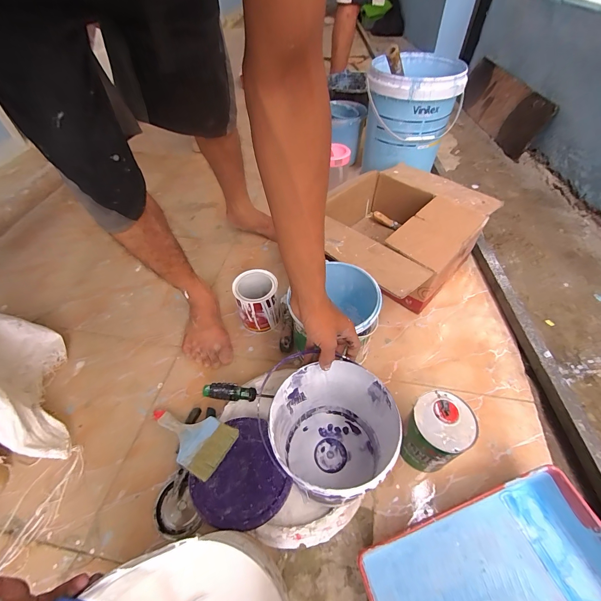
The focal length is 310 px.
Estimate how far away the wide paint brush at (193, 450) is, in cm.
60.4
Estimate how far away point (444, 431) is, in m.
0.510
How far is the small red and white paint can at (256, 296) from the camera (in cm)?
77.3
